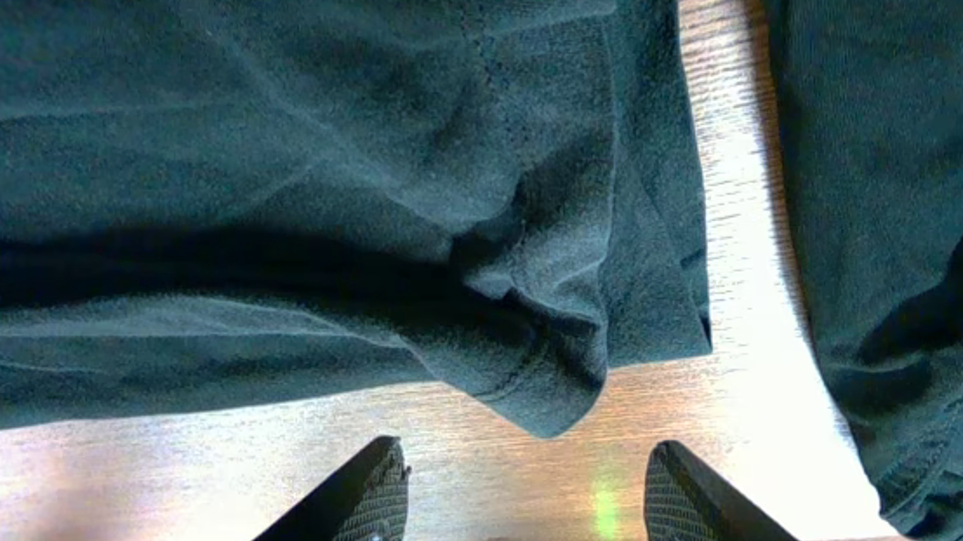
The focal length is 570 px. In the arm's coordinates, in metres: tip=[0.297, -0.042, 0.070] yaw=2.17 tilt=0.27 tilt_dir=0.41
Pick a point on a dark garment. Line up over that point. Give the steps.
Dark garment: at (412, 200)
Spot straight below the gripper: (537, 267)
Gap right in the image ~ -0.030 m
Gap up in the image ~ 0.013 m
Image right, in the arm's axes = (cos(yaw), sin(yaw)) = (cos(2.17), sin(2.17)) = (-0.564, 0.826)
Image up, in the arm's axes = (-sin(yaw), cos(yaw)) = (-0.826, -0.564)
Move = gap right * image right + gap up * image up = -0.030 * (-0.564, 0.826) + 0.013 * (-0.826, -0.564) = (0.006, -0.032) m
Target = tip + move = (0.297, -0.042) + (0.006, -0.032) = (0.303, -0.074) m
Distance to move = sqrt(0.006**2 + (-0.032)**2) = 0.033 m
Lined up before the move (within 0.02 m)? 0.033 >= 0.02, so no
